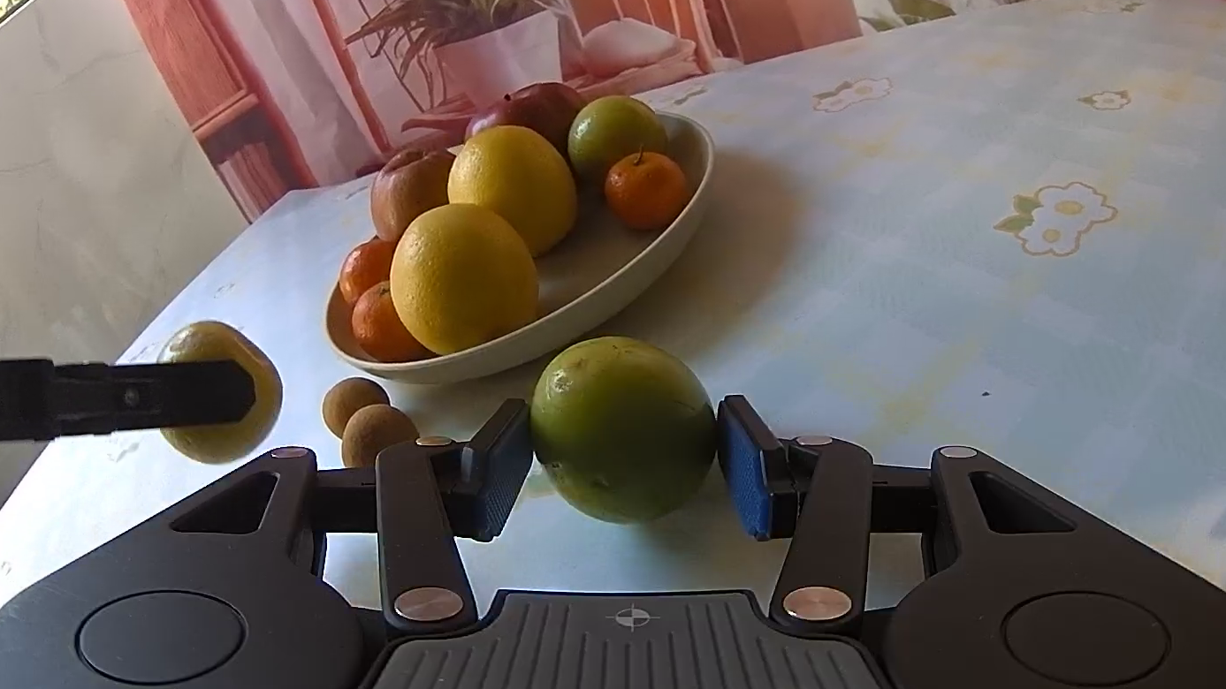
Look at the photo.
toward the green citrus, the camera-relative depth direction for the bowl @ <655, 247>: closer
Toward the green citrus, the bowl @ <655, 247> must move in the image in this vertical direction: down.
